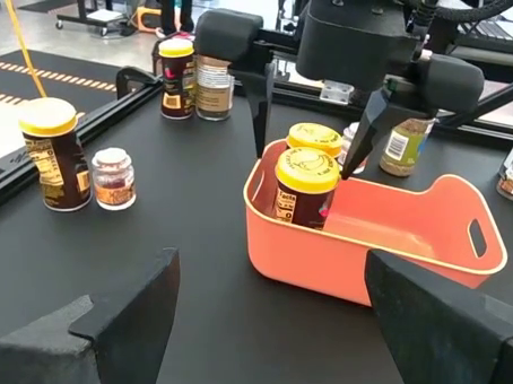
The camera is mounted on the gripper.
**Question:** Which direction, right or left, takes the gripper farther from the tray near 432,225?
**Answer:** left

**Question:** When the tray near 432,225 is moved to the yellow-lidded jar near 306,168, does it go right or left in the photo?
**Answer:** left

